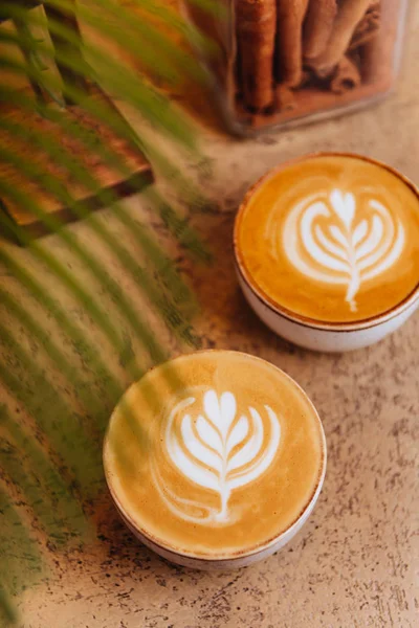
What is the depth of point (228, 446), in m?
0.60
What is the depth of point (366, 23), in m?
0.69
